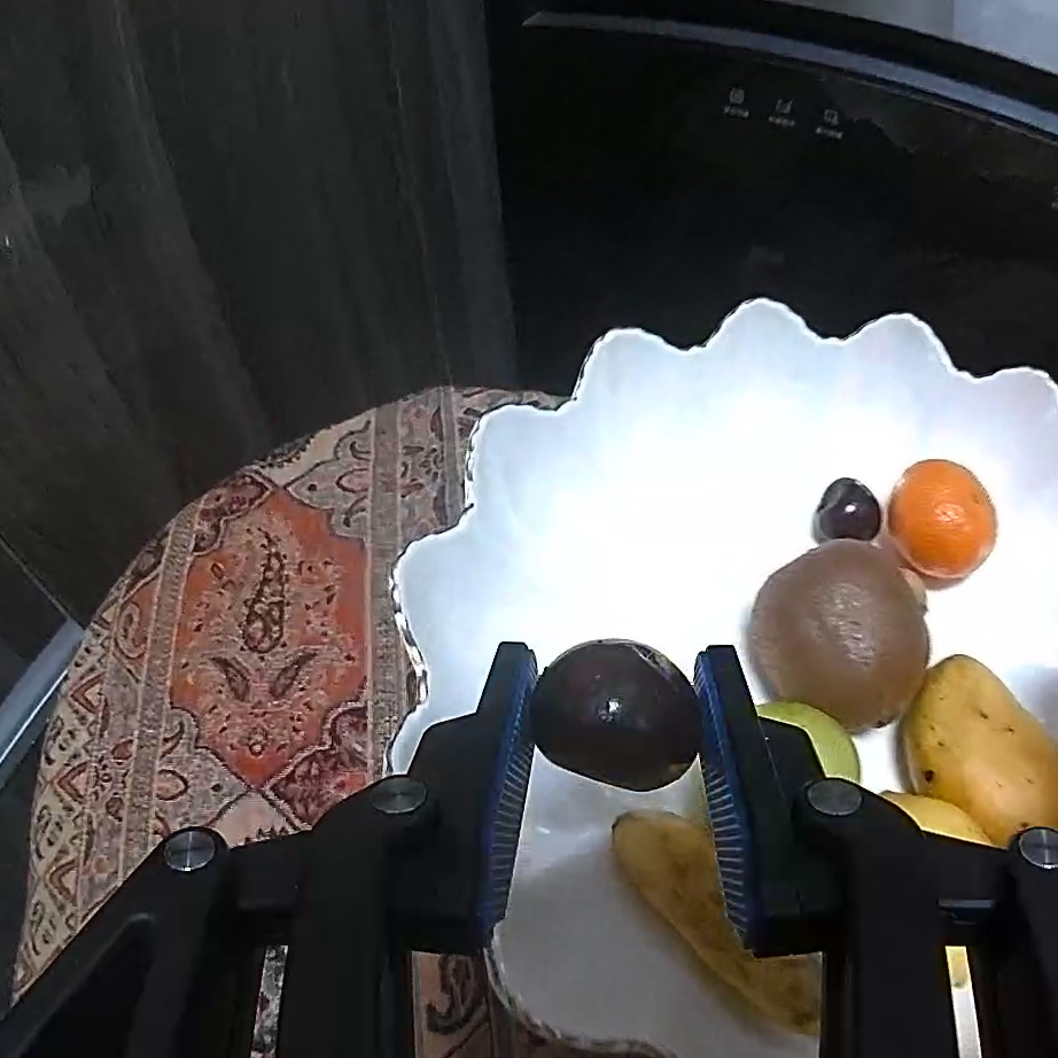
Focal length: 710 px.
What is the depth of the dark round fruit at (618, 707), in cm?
11.6
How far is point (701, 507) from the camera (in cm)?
27.4
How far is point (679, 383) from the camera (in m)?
0.28
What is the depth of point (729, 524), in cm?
27.4
